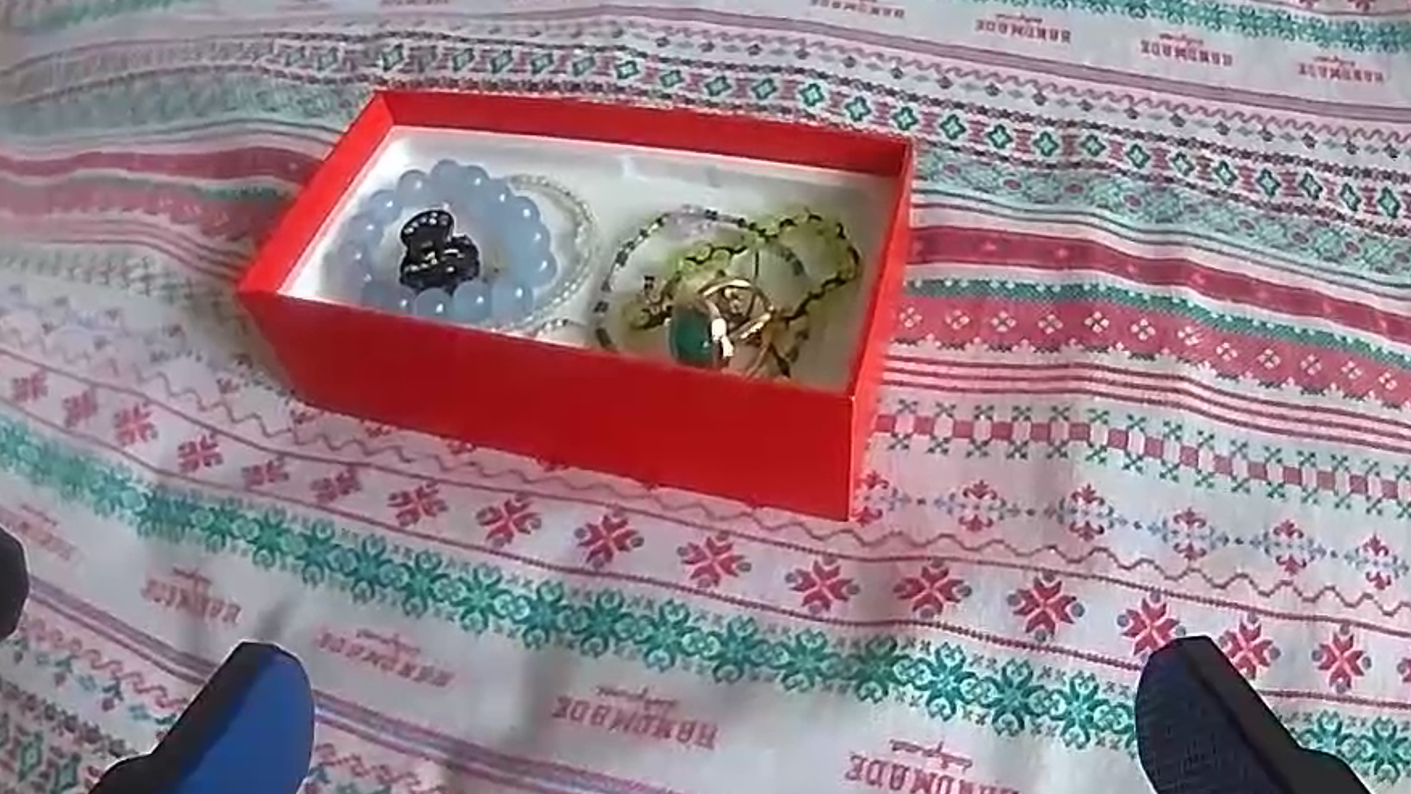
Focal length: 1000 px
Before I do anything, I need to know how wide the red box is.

Roughly 4.3 inches.

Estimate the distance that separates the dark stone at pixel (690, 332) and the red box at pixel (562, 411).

Roughly 1.7 inches.

